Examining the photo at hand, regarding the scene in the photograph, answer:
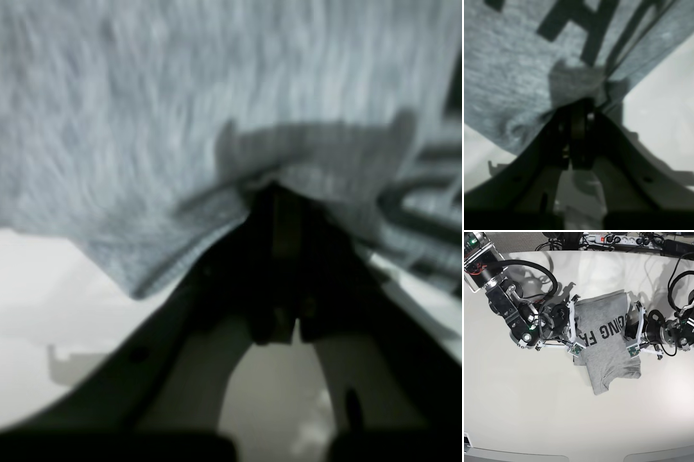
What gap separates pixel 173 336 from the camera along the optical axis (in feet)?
0.218

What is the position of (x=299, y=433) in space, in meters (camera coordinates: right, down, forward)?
(0.023, 0.067, 0.112)

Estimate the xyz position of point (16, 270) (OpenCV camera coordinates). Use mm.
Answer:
(-75, 14, 134)

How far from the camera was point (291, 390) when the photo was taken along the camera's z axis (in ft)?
0.364

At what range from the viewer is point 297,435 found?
0.113 m

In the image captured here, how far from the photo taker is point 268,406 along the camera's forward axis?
0.370 feet

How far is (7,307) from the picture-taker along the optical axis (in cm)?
13.7

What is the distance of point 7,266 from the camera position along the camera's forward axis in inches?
5.31

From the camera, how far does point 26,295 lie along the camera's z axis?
0.443 feet

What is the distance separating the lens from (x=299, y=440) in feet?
0.370

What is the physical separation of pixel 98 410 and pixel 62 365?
0.098 meters

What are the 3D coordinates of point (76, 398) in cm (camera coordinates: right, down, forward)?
(-2.3, 2.5, 5.5)

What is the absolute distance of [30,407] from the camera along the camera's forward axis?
0.143m
